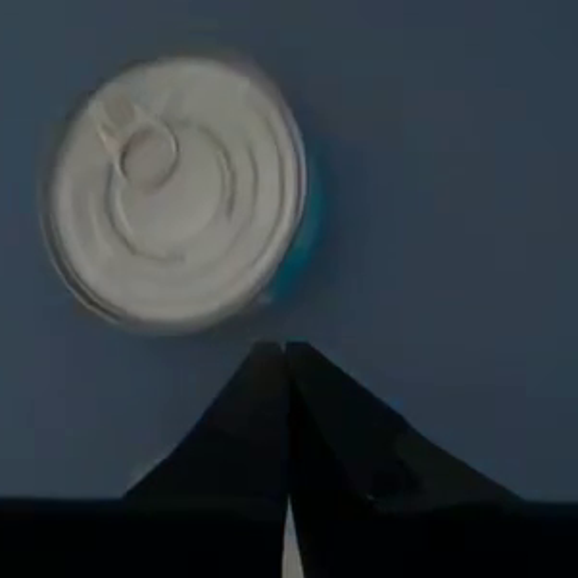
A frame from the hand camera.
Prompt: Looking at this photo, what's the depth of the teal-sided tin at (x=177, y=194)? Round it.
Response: 18 cm

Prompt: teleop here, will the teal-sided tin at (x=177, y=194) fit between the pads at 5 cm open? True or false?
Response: False

